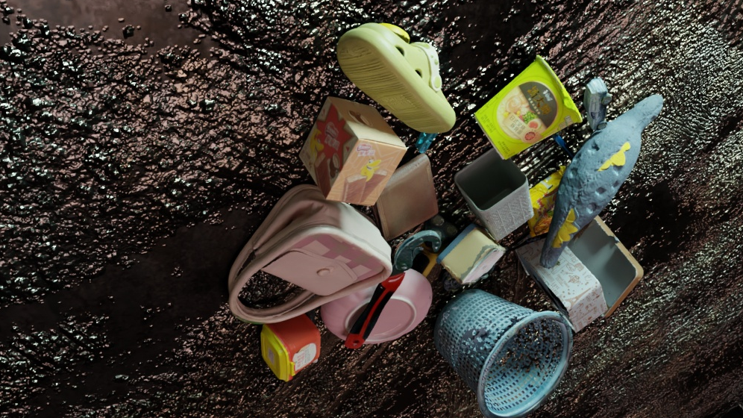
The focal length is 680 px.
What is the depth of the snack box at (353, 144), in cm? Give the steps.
Edges: (373, 107), (327, 199)
True size across the view ≈ 12.9 cm
Apparent size = √((373 − 327)² + (199 − 107)²) = 103 px
Depth = focal length × true size / apparent size = 680 × 12.9 / 103 = 85.2 cm
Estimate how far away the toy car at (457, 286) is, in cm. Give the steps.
Edges: (442, 278), (489, 275)
True size across the view ≈ 8.6 cm
Apparent size = √((489 − 442)² + (278 − 275)²) = 47 px
Depth = focal length × true size / apparent size = 680 × 8.6 / 47 = 124.4 cm
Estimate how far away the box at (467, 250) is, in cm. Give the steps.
Edges: (489, 236), (451, 276)
True size across the view ≈ 9.1 cm
Apparent size = √((489 − 451)² + (276 − 236)²) = 55 px
Depth = focal length × true size / apparent size = 680 × 9.1 / 55 = 112.5 cm
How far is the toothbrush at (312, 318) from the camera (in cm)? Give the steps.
Edges: (312, 309), (318, 357)
True size across the view ≈ 8.2 cm
Apparent size = √((318 − 312)² + (357 − 309)²) = 48 px
Depth = focal length × true size / apparent size = 680 × 8.2 / 48 = 116.2 cm
